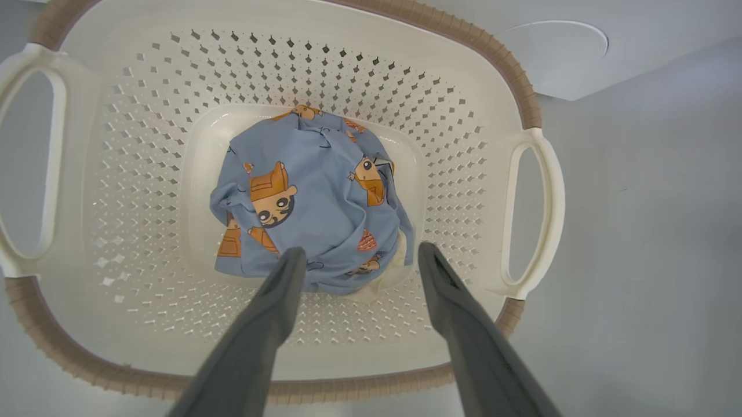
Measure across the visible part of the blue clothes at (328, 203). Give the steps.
Physical size ~ 19.4 cm
Opposite edges: (218, 179), (409, 222)
Size in the image = sqrt((409 - 218)**2 + (222 - 179)**2) = 196 px
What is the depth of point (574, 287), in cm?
37.7
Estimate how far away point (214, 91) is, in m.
0.25
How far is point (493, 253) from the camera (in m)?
0.21
